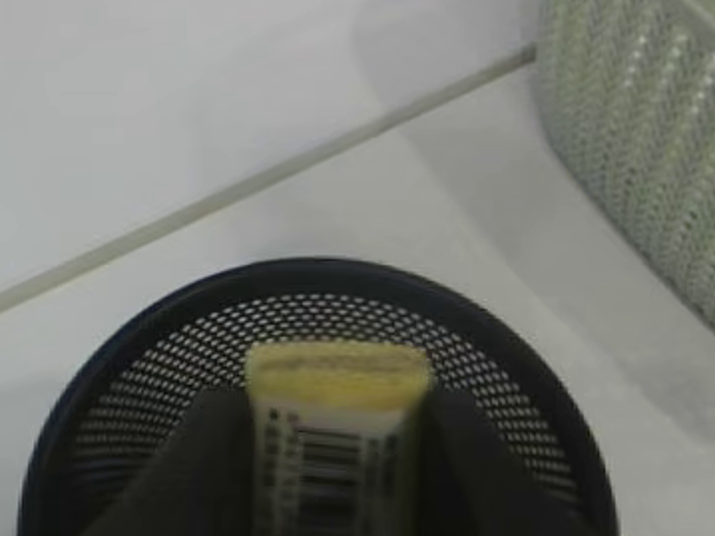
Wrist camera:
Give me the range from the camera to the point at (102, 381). It's roughly 5.8 in from the lens.
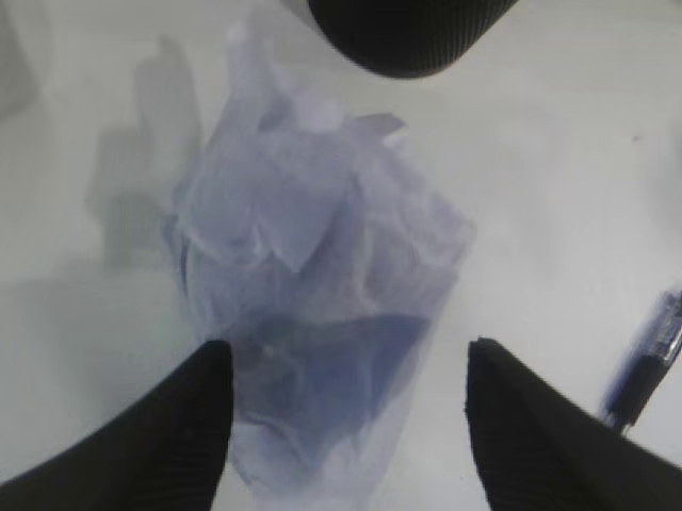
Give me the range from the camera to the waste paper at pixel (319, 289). It's roughly 4.6 in from the lens.
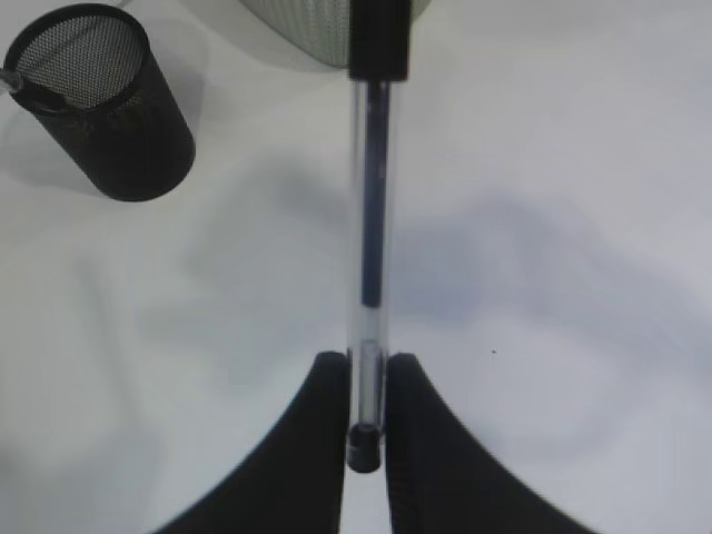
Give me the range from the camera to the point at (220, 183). It's roughly 15.9 in from the lens.
